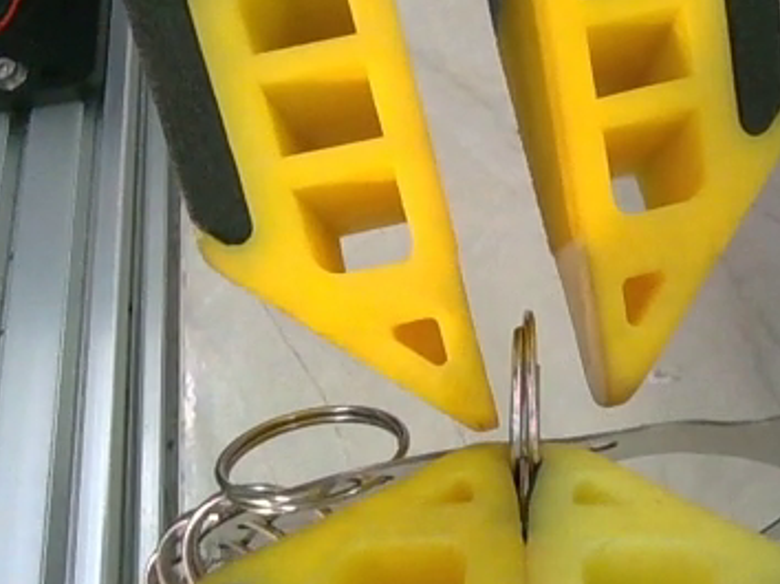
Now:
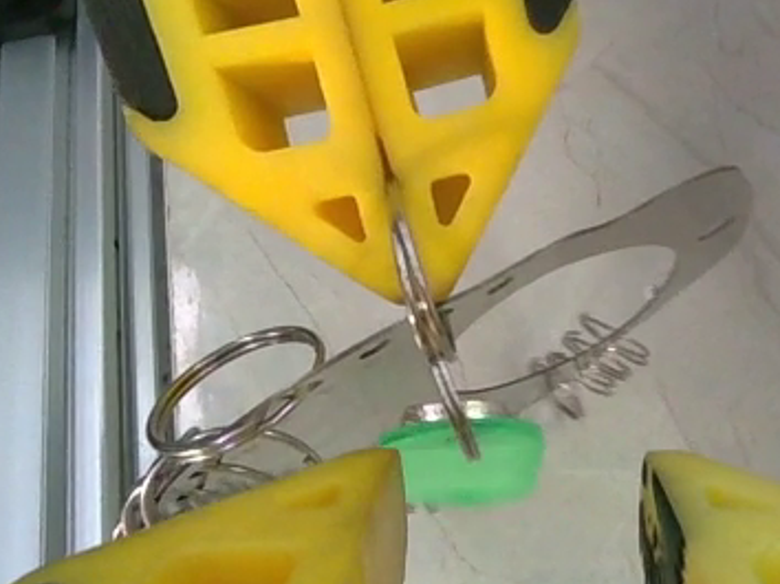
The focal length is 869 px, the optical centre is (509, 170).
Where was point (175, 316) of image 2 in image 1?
[184, 382]
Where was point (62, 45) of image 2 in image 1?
[90, 112]
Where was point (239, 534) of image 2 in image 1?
on the gripper
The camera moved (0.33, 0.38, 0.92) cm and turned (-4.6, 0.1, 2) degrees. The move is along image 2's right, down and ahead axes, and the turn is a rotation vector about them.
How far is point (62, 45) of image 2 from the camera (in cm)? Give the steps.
Match in image 1: (90, 112)
Lens distortion: small
Corrected for the turn = (90, 112) rotated by (4.6, -0.1, -2) degrees = (82, 56)
Shift in x = 82 − 62 = 20 px
Pixels from centre = 82 − 509 = -427 px
Depth = (focal length × move right − pixels from centre × move ahead) / shift = (869 × 0.33 − (-427) × 0.92) / 20 = (286.77 − (-392.84)) / 20 = 679.61 / 20 = 34.0 cm
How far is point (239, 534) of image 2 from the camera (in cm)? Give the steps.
Match in image 1: it moves with the camera, so can't triangulate
Estimated depth ≈ 7.2 cm
